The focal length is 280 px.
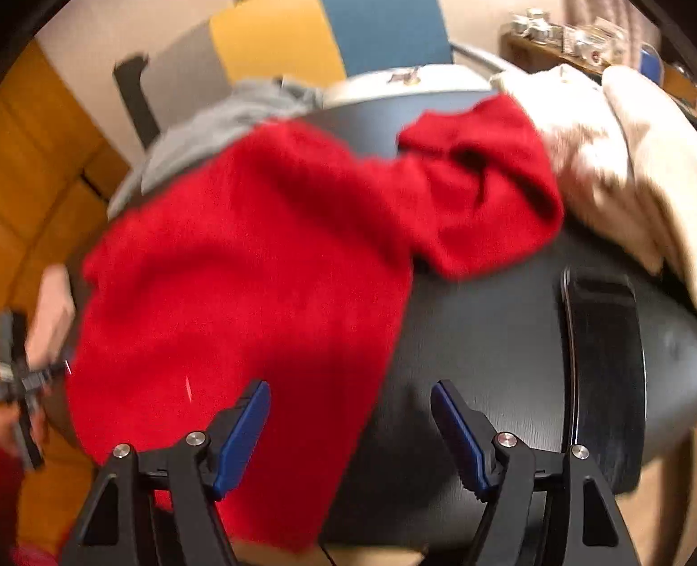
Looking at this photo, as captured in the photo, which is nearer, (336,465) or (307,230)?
(336,465)

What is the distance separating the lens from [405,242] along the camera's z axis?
182mm

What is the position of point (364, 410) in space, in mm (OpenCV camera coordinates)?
(10, 75, 150)

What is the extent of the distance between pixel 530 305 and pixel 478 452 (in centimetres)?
12.8

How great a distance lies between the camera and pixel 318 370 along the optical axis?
167 millimetres

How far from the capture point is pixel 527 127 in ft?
0.612

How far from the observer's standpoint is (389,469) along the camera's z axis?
0.424 feet

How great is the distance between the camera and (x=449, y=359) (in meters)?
0.154

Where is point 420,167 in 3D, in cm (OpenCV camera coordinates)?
(5.9, -9.6, 20.9)

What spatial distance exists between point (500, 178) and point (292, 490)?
0.262 meters

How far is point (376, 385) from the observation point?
0.513 ft

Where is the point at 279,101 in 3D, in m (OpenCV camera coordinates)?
(-0.200, -0.536, 0.664)

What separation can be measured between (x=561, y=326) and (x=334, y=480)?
0.573ft

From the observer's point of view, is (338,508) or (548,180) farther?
(548,180)

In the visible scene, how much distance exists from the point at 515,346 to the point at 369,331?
0.311 feet

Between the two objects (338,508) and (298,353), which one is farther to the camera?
(298,353)

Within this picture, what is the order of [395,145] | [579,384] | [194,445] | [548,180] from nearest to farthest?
[194,445], [579,384], [548,180], [395,145]

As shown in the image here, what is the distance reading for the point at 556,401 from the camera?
120 mm

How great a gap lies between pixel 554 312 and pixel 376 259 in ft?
0.432

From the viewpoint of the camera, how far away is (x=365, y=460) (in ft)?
0.443

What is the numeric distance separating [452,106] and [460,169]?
19.3 cm

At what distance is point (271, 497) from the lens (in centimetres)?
13.0

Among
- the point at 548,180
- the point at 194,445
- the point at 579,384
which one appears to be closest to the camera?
the point at 194,445
